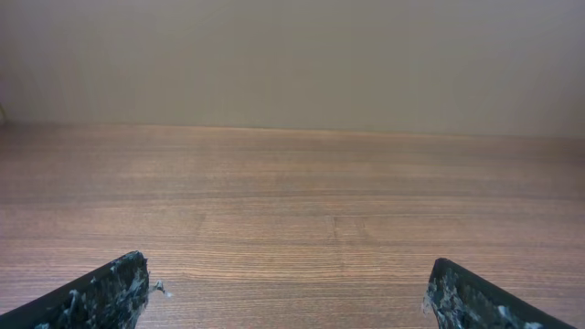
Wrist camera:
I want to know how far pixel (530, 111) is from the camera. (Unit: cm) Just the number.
62.2
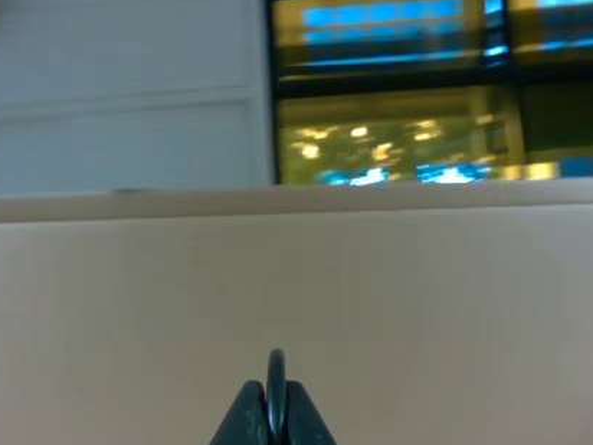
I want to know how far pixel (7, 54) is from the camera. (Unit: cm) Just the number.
164.4
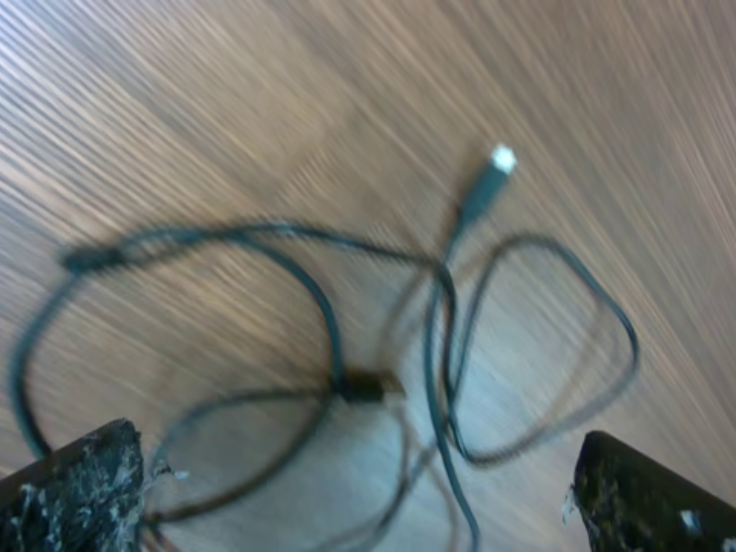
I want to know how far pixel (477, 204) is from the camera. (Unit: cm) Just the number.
21.6
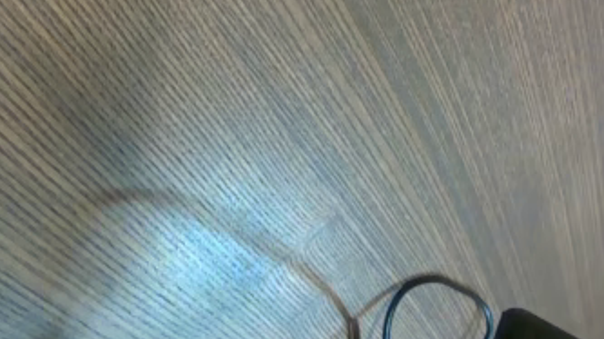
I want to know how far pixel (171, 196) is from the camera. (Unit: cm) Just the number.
19.3
